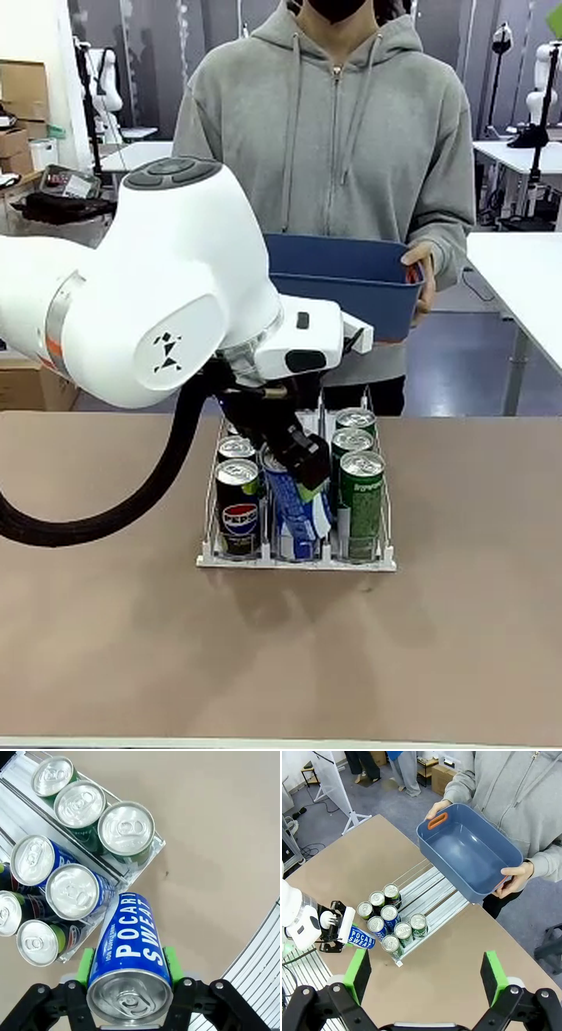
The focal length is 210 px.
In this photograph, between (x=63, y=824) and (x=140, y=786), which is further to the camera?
(x=140, y=786)

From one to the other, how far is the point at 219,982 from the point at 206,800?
315mm

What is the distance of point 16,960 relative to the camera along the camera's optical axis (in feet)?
1.074

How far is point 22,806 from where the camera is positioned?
1.062 ft

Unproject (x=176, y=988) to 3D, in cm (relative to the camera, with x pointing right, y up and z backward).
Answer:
(1.9, -4.9, -9.8)

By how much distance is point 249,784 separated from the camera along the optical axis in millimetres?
329

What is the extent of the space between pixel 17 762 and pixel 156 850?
1.134 ft

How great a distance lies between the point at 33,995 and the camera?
0.088 metres

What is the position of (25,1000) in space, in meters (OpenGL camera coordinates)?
(-0.056, -0.055, -0.083)

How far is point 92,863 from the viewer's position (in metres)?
0.319

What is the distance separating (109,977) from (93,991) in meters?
0.014

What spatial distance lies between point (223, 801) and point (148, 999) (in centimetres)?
34.3

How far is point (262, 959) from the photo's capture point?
45.8 cm

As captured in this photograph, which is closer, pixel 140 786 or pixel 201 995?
pixel 201 995

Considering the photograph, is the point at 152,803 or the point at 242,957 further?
the point at 242,957

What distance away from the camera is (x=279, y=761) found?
0.330m

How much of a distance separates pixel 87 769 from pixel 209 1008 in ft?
1.277

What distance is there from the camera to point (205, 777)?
1.078 ft

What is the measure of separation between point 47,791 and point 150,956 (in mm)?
191

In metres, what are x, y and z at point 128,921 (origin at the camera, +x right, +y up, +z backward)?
(-0.008, -0.021, -0.145)

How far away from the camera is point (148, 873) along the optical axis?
327mm

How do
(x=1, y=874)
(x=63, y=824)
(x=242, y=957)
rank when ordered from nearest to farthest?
(x=63, y=824) → (x=1, y=874) → (x=242, y=957)

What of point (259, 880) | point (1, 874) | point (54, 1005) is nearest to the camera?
point (54, 1005)
